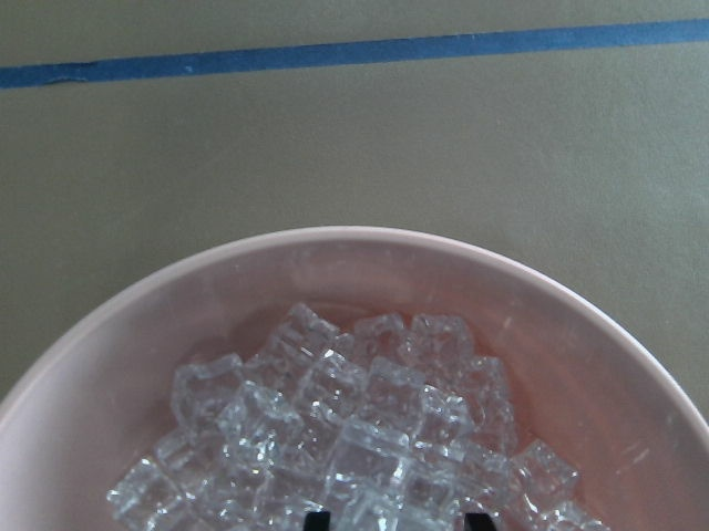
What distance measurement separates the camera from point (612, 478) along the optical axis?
164 mm

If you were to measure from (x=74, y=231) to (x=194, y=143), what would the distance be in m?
0.065

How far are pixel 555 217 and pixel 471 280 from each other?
10.6cm

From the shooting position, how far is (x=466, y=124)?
0.756 feet

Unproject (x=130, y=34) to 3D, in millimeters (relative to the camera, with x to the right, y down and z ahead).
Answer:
(-103, -104, 233)

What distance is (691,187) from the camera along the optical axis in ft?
0.751

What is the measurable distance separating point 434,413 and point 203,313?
0.084m

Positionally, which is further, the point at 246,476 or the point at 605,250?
the point at 605,250

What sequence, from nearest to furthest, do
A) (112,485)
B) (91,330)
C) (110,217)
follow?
(91,330)
(112,485)
(110,217)

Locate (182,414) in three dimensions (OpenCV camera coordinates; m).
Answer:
(-0.061, 0.053, 0.179)

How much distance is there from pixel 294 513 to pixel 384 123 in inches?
6.38

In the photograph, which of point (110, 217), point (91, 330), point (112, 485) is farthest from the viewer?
point (110, 217)

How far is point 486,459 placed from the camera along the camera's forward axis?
17.8 cm

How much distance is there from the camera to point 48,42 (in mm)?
232

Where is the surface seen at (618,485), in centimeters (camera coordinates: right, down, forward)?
(8.3, 7.0, 16.1)

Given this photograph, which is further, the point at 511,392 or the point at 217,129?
the point at 217,129

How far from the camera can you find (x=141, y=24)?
0.765ft

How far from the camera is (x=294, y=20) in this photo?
0.234 m

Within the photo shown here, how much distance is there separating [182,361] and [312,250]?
2.93 inches

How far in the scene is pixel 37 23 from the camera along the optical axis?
233 millimetres

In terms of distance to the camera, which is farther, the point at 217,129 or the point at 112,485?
the point at 217,129

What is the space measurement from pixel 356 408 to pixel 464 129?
13.2 centimetres

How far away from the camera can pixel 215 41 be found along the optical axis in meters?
0.233
